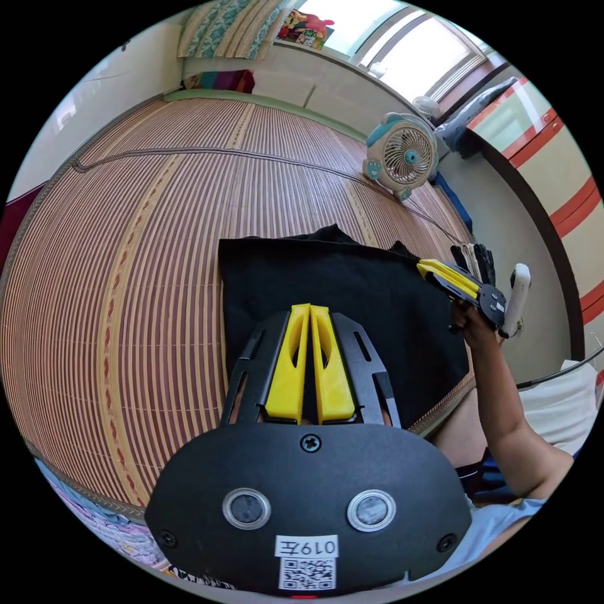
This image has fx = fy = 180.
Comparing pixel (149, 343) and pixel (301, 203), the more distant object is pixel (301, 203).
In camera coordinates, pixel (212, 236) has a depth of 278 millimeters.
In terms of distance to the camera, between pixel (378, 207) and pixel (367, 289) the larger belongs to pixel (378, 207).
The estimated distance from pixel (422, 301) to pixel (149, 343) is 619 millimeters.
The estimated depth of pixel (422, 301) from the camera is 446 millimeters.
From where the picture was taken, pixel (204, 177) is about 316 millimeters away.
